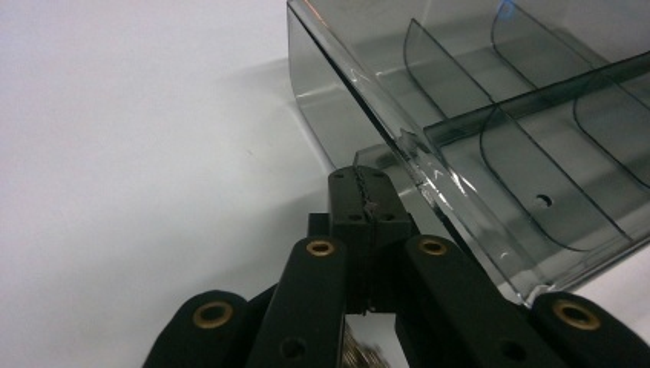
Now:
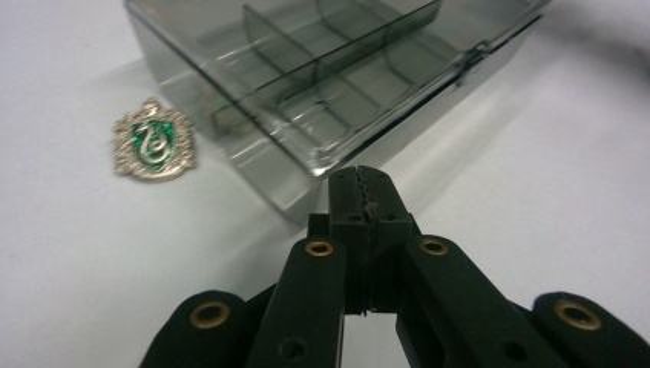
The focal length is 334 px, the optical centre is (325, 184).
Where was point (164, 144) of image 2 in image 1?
out of view
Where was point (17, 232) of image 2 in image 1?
out of view
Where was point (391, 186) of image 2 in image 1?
on the gripper
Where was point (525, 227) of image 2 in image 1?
out of view
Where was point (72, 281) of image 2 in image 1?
out of view
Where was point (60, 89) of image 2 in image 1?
[204, 225]
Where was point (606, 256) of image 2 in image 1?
out of view
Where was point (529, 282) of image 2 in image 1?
out of view
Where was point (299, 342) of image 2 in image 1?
on the gripper
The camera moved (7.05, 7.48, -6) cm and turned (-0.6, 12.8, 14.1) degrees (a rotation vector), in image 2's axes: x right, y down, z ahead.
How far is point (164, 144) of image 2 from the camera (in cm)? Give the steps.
In image 1: out of view, so can't triangulate
Depth ≈ 14.7 cm
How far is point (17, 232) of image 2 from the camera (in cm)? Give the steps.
In image 1: out of view, so can't triangulate
Depth ≈ 12.6 cm
